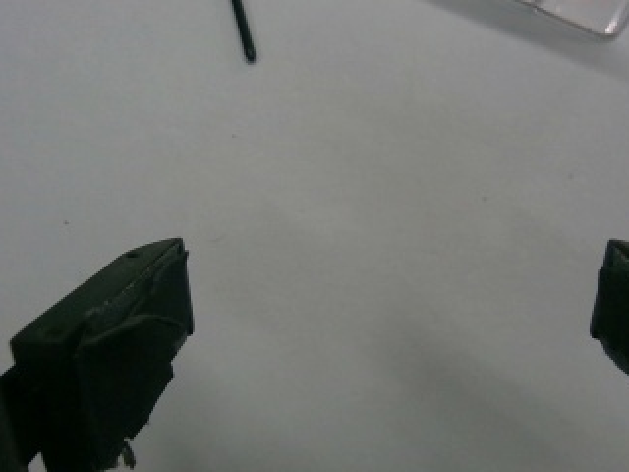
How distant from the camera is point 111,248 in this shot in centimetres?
18.3

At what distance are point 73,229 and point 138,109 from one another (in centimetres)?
6.6

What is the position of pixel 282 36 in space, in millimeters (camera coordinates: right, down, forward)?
(-16, -104, 224)

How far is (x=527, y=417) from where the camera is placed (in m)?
0.133

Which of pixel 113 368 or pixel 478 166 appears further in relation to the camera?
pixel 478 166

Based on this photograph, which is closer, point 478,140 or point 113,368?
point 113,368

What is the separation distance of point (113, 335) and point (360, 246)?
4.39 inches

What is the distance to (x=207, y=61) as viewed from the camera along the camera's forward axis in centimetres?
22.3

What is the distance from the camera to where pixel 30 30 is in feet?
0.828

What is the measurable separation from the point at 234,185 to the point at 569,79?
16.0 centimetres

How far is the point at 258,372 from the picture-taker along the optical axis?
0.152m

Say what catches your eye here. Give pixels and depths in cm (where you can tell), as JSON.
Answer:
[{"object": "clear box", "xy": [586, 12]}, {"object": "thin black stick", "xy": [244, 36], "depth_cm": 22.5}]

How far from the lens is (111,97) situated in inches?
8.69

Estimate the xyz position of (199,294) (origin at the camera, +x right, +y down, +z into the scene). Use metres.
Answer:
(-0.044, 0.022, 0.168)

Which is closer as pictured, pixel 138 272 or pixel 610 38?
pixel 138 272

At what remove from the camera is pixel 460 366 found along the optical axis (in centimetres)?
14.3

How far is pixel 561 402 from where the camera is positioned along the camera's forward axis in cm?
13.4

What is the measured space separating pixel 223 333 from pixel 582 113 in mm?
178
